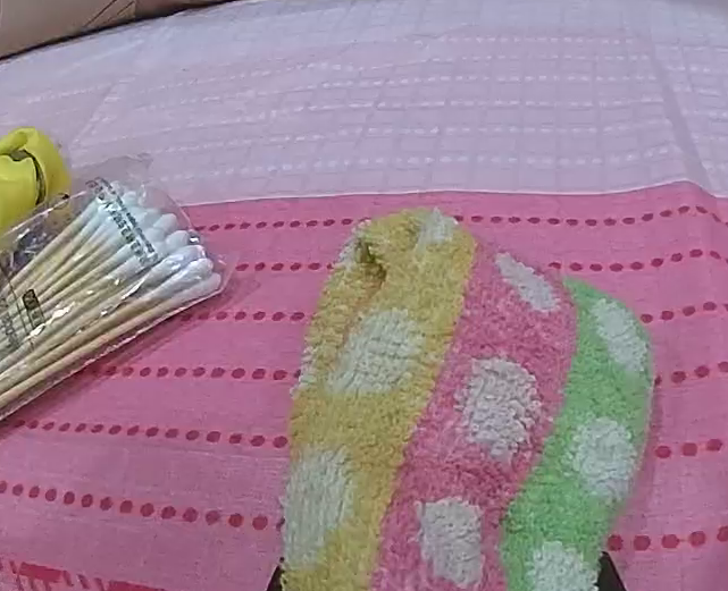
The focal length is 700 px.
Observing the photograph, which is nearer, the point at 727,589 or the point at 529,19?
the point at 727,589

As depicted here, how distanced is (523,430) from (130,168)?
8.32 inches

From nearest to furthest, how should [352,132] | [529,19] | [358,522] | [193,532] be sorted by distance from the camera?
[358,522]
[193,532]
[352,132]
[529,19]

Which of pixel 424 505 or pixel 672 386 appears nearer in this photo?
pixel 424 505

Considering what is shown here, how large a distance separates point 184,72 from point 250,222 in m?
0.15

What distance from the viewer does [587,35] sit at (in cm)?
28.5

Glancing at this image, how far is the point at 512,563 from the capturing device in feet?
0.29

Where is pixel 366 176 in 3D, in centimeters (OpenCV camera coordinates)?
(0.0, -3.9, 22.6)

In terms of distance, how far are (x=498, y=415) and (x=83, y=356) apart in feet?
0.39

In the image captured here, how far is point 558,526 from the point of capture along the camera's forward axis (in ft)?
0.31

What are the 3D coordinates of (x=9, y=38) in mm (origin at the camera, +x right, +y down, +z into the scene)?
(-244, -182, 413)

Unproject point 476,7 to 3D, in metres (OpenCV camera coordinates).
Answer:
(0.052, -0.145, 0.324)

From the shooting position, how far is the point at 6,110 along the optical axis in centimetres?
35.4

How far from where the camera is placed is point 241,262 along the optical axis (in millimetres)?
203

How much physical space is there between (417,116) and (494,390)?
0.549ft

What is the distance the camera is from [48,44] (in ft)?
1.38

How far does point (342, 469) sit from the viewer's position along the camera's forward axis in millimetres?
94

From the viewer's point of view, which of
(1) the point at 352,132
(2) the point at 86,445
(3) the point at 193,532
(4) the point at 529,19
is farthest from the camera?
(4) the point at 529,19

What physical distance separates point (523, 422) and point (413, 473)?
0.067 ft

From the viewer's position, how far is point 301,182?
22.9 cm

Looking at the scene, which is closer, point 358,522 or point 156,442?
point 358,522

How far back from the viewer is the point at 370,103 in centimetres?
26.3

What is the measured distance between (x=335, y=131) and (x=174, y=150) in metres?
0.07
